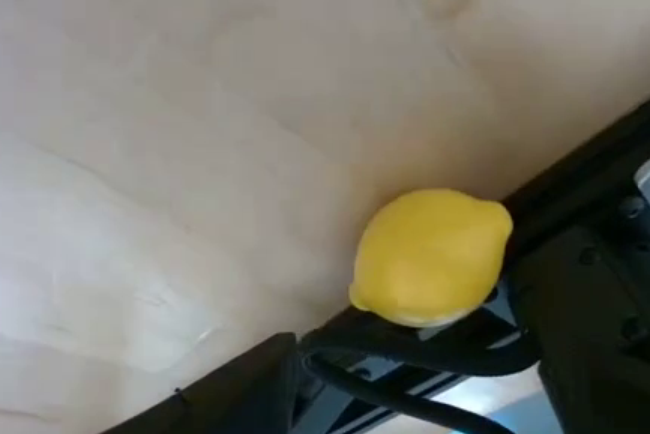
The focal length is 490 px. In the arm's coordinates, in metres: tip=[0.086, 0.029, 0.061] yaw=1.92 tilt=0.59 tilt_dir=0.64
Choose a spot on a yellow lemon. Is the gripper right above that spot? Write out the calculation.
Yellow lemon: at (431, 245)
Going straight down, the gripper lands at: (363, 131)
Error right in the picture ≈ 0.016 m
Error up in the picture ≈ -0.022 m
Picture right, in the arm's axes = (cos(yaw), sin(yaw)) = (cos(1.92), sin(1.92)) = (-0.342, 0.940)
Picture up, in the arm's axes = (-sin(yaw), cos(yaw)) = (-0.940, -0.342)
Move = error right · picture right + error up · picture up = 0.016 · (-0.342, 0.940) + (-0.022) · (-0.940, -0.342) = (0.015, 0.023) m
Goal = tip + move = (0.086, 0.029) + (0.015, 0.023) = (0.101, 0.052) m
Distance to move = √(0.015² + 0.023²) = 0.027 m
Lined up (within 0.02 m)? 0.027 ≥ 0.02, so no
